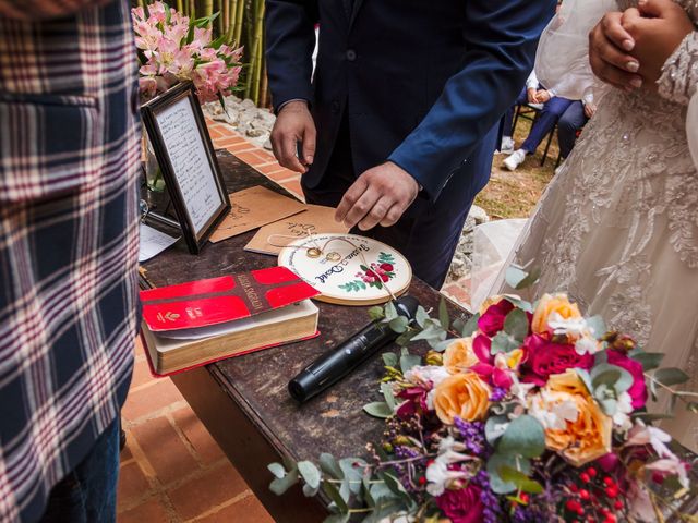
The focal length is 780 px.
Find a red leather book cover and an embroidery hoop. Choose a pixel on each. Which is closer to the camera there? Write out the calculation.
Red leather book cover: pixel (221, 298), depth ~ 90.4 cm
Embroidery hoop: pixel (347, 269), depth ~ 103.4 cm
Depths: 90.4 < 103.4
Closer: red leather book cover
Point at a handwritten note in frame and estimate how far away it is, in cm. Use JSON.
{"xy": [187, 162], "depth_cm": 105.5}
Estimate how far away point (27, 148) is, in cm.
58.1
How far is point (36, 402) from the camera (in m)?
0.619
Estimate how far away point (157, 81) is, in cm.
112.1
